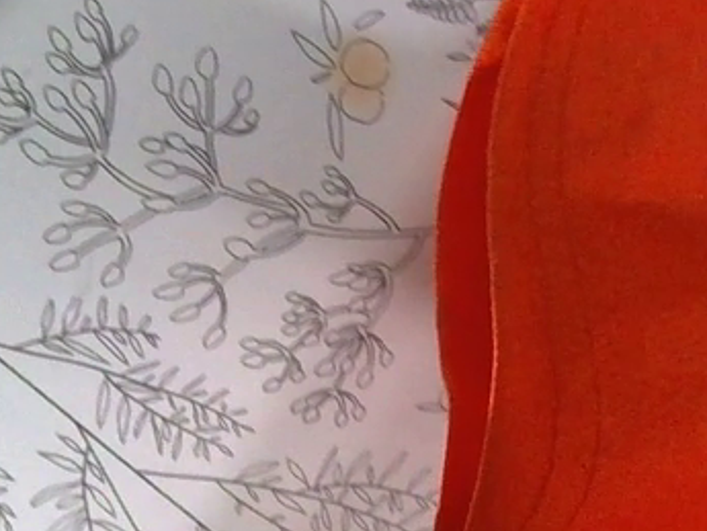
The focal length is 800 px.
range to the spot at pixel (621, 476) (cm): 16.0
the spot at pixel (298, 400) depth (cm): 17.6
measured depth of the spot at pixel (515, 128) (cm): 17.5
estimated 3D distance, the spot at pixel (289, 60) to the spot at pixel (154, 322) (cm): 6.1
distance the spot at pixel (515, 128) to the spot at pixel (298, 400) (cm): 7.7
